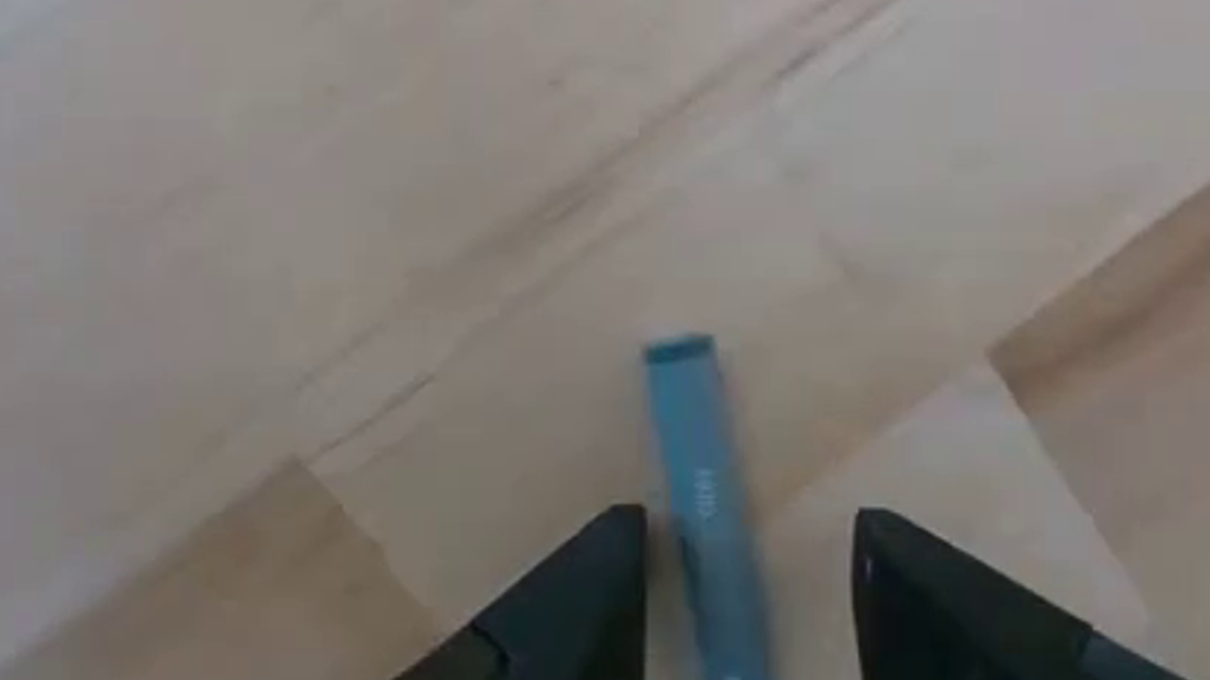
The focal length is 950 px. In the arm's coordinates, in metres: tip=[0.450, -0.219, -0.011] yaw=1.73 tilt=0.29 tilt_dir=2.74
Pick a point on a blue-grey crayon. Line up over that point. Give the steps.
Blue-grey crayon: at (716, 602)
Spot straight below the gripper: (764, 557)
Offset right in the image ≈ -0.007 m
Offset up in the image ≈ -0.003 m
Image right, in the arm's axes = (cos(yaw), sin(yaw)) = (cos(1.73), sin(1.73)) = (-0.159, 0.987)
Image up, in the arm's axes = (-sin(yaw), cos(yaw)) = (-0.987, -0.159)
Move = offset right · image right + offset up · image up = -0.007 · (-0.159, 0.987) + (-0.003) · (-0.987, -0.159) = (0.004, -0.006) m
Target = tip + move = (0.450, -0.219) + (0.004, -0.006) = (0.454, -0.225) m
Distance to move = √(0.004² + (-0.006)²) = 0.007 m
Lined up already (within 0.02 m)? 0.007 < 0.02, so yes
